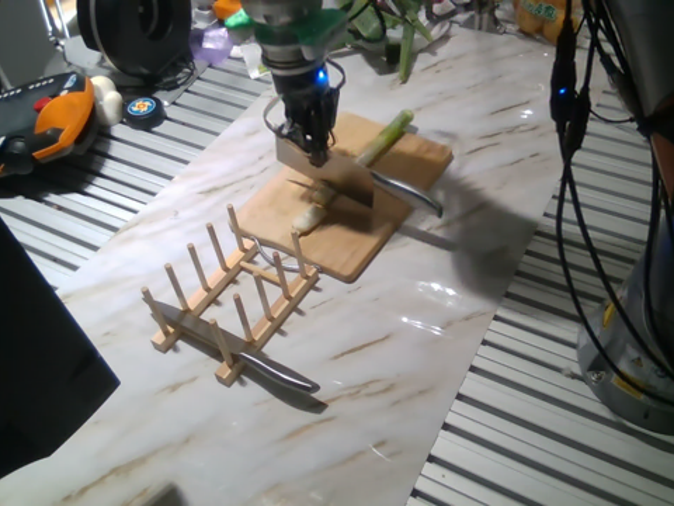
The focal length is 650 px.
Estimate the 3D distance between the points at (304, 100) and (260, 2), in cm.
14.7
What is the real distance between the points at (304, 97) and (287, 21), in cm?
11.0
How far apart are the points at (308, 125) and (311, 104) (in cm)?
3.0
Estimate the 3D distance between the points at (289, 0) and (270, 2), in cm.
2.3
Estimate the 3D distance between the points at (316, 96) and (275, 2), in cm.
14.6
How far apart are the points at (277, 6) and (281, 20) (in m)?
0.021
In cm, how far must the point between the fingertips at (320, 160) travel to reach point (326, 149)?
2.3
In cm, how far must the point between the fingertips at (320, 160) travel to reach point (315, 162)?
2.4
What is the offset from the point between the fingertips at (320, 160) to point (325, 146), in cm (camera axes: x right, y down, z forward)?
0.8, -1.9, -1.7
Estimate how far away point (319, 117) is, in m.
0.928
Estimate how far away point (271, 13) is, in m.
0.765
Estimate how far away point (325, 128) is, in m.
0.947
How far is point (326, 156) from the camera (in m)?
0.983
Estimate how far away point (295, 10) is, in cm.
76.5
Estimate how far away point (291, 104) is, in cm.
87.3
